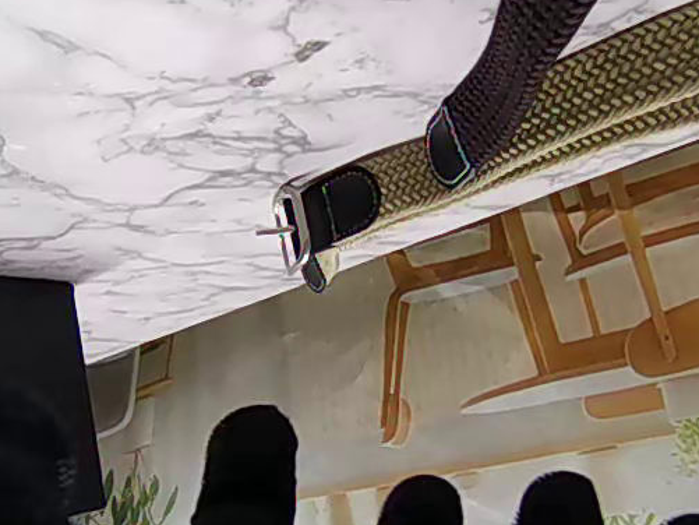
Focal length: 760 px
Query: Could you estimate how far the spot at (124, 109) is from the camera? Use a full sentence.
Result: The distance between the camera and the spot at (124, 109) comes out to 11.2in.
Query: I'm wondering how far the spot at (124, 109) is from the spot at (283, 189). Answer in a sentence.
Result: The distance separating the spot at (283, 189) and the spot at (124, 109) is roughly 4.8in.
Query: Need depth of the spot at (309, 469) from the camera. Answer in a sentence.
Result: The camera sees the spot at (309, 469) at a depth of 30.5in.
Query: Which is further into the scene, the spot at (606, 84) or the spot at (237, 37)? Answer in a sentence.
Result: Of the spot at (606, 84) and the spot at (237, 37), the one sitting further away is the spot at (606, 84).
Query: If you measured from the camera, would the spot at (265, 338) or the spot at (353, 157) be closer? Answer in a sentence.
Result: Between the spot at (265, 338) and the spot at (353, 157), the one more in the foreground is the spot at (353, 157).
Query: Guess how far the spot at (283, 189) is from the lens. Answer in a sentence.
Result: The distance between the lens and the spot at (283, 189) is 15.6in.
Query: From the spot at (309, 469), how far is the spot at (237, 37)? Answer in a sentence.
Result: From the spot at (309, 469) to the spot at (237, 37) it is 23.4in.
